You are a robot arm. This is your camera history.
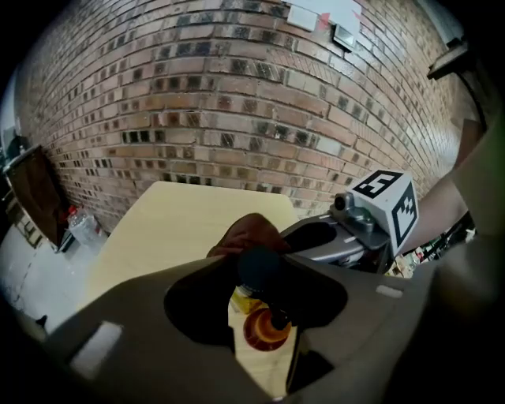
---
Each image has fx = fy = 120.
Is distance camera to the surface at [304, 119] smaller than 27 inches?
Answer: yes
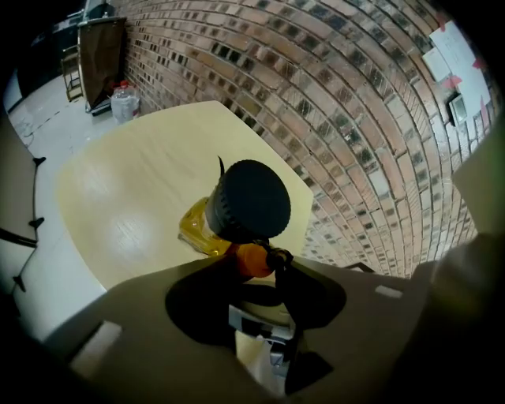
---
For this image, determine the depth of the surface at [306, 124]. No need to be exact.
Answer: The surface at [306, 124] is at a depth of 14 inches.
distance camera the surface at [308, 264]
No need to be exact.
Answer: Relative to the camera, the surface at [308, 264] sits at a depth of 3 inches.
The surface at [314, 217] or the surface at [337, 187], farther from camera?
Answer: Comparing how far the surface at [314, 217] and the surface at [337, 187] are from the camera, the farther is the surface at [314, 217].
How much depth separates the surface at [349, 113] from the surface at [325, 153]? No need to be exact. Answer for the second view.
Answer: The surface at [325, 153] is farther from the camera than the surface at [349, 113] by 5 inches.
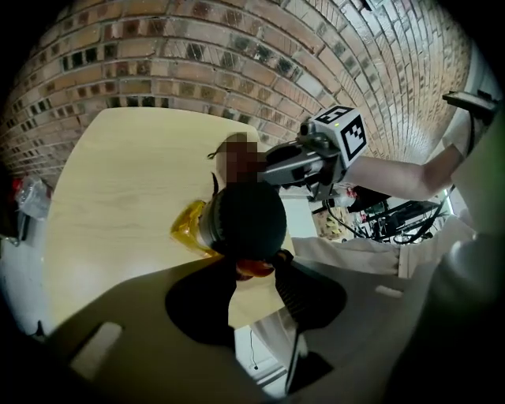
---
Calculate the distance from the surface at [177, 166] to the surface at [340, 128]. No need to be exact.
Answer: Measured in 3D, the distance from the surface at [177, 166] to the surface at [340, 128] is 13 inches.
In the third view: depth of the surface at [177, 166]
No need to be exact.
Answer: The distance from the camera to the surface at [177, 166] comes out to 10 inches.
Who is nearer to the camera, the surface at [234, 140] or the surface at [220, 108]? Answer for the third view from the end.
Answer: For the surface at [234, 140] versus the surface at [220, 108], closer to the camera is the surface at [220, 108].
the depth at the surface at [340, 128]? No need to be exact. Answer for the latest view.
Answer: From where the picture was taken, the surface at [340, 128] is about 5 inches away.
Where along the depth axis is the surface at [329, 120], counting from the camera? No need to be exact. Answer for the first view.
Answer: The depth of the surface at [329, 120] is 14 inches.
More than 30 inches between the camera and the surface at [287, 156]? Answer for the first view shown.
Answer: no
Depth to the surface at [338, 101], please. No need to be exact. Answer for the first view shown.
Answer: The distance between the lens and the surface at [338, 101] is 12 inches.
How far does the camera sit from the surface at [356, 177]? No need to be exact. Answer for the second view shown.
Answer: The depth at the surface at [356, 177] is 15 inches.
